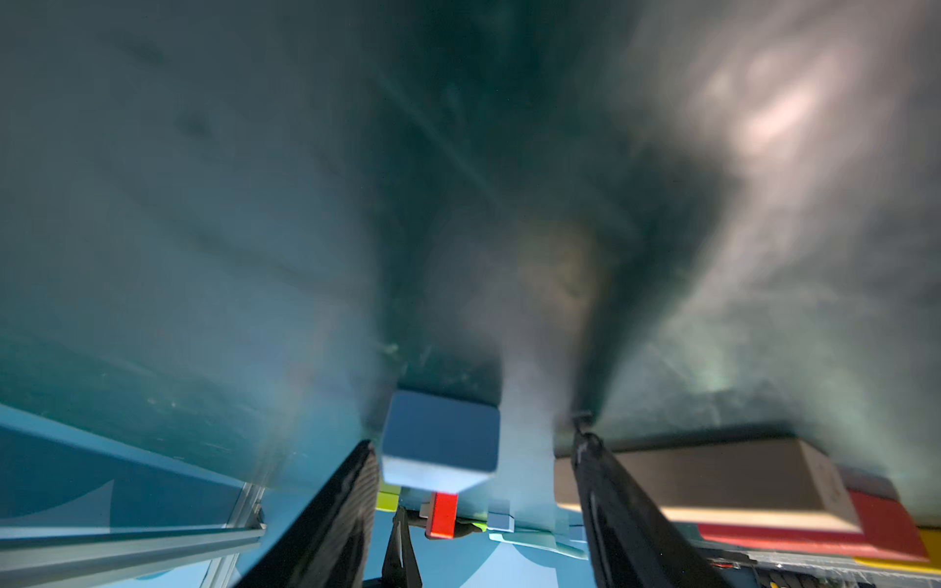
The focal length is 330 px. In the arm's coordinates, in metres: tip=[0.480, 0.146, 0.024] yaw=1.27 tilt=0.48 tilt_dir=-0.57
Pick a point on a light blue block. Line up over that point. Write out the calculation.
Light blue block: pixel (439, 437)
Spot straight below the gripper: (489, 424)
Error right in the image ≈ -0.013 m
Error up in the image ≈ 0.020 m (measured in the arm's xy plane; from this camera angle, the point appears below the landing spot)
Image right, in the arm's axes = (cos(yaw), sin(yaw)) = (cos(1.27), sin(1.27)) = (0.296, 0.955)
Image up, in the arm's axes = (-sin(yaw), cos(yaw)) = (-0.955, 0.296)
Move = error right × image right + error up × image up = -0.013 × (0.296, 0.955) + 0.020 × (-0.955, 0.296) = (-0.023, -0.006) m
New position = tip + move = (0.480, 0.146) + (-0.023, -0.006) = (0.457, 0.140) m
Distance to move = √((-0.023)² + (-0.006)²) = 0.024 m
Lined up before moving (within 0.02 m)? 0.024 ≥ 0.02, so no
